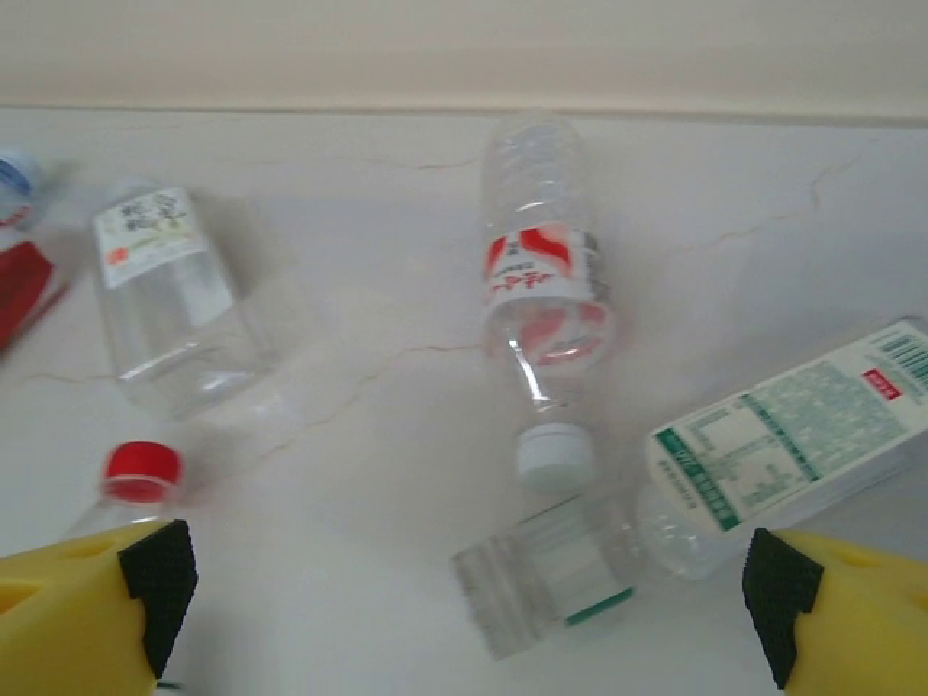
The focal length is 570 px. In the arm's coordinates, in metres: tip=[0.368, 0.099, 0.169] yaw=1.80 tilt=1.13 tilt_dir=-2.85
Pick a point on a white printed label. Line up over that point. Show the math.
White printed label: at (732, 460)
Spot straight below the gripper: (518, 686)
Offset right in the picture ≈ 0.080 m
Offset up in the picture ≈ 0.059 m
Picture right, in the arm's axes = (cos(yaw), sin(yaw)) = (cos(1.80), sin(1.80)) = (-0.227, 0.974)
Picture up, in the arm's axes = (-sin(yaw), cos(yaw)) = (-0.974, -0.227)
Move = offset right × picture right + offset up × picture up = 0.080 × (-0.227, 0.974) + 0.059 × (-0.974, -0.227) = (-0.076, 0.065) m
Target = tip + move = (0.368, 0.099) + (-0.076, 0.065) = (0.292, 0.164) m
Distance to move = √((-0.076)² + 0.065²) = 0.100 m
Already lined up (within 0.02 m)? 0.100 ≥ 0.02, so no
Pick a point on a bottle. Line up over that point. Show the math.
Bottle: at (548, 322)
Spot straight below the gripper: (518, 686)
Offset right in the picture ≈ 0.022 m
Offset up in the picture ≈ 0.131 m
Picture right, in the arm's axes = (cos(yaw), sin(yaw)) = (cos(1.80), sin(1.80)) = (-0.227, 0.974)
Picture up, in the arm's axes = (-sin(yaw), cos(yaw)) = (-0.974, -0.227)
Move = offset right × picture right + offset up × picture up = 0.022 × (-0.227, 0.974) + 0.131 × (-0.974, -0.227) = (-0.133, -0.008) m
Target = tip + move = (0.368, 0.099) + (-0.133, -0.008) = (0.235, 0.091) m
Distance to move = √((-0.133)² + (-0.008)²) = 0.133 m
Already lined up (within 0.02 m)? 0.133 ≥ 0.02, so no
